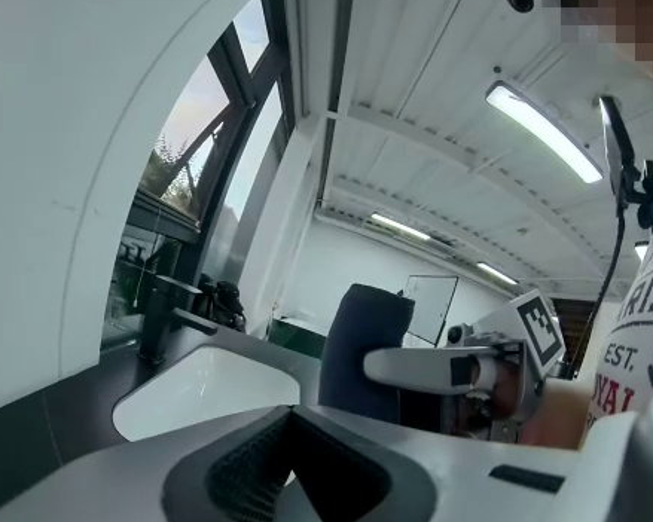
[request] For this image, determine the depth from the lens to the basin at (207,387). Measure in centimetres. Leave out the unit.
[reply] 38.2
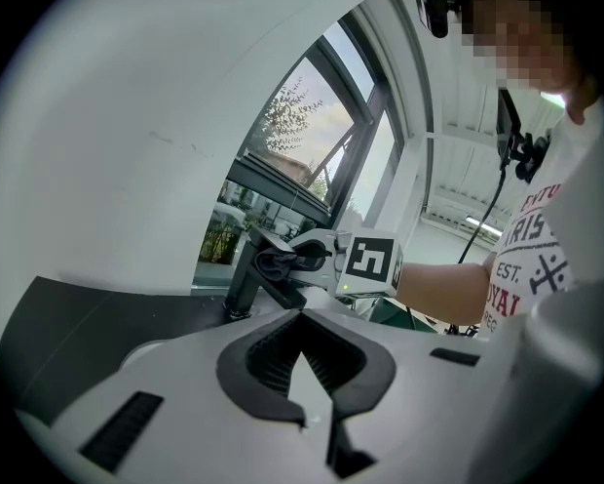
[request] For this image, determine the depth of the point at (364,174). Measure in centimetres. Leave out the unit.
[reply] 135.2
